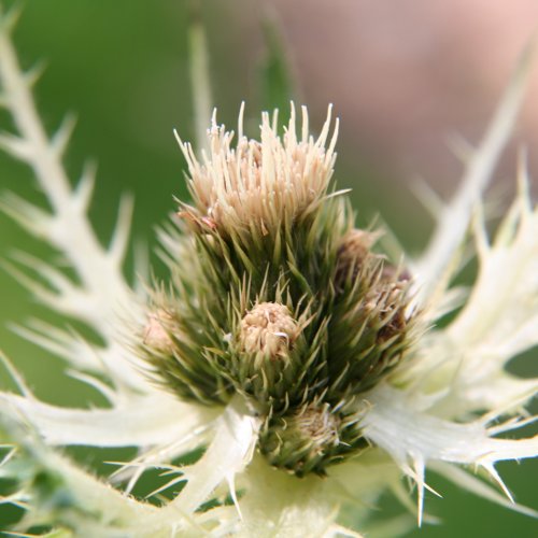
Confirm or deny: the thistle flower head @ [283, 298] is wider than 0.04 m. no
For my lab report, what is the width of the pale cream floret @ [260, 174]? around 0.013 m
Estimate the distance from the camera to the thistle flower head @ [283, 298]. around 0.123 m
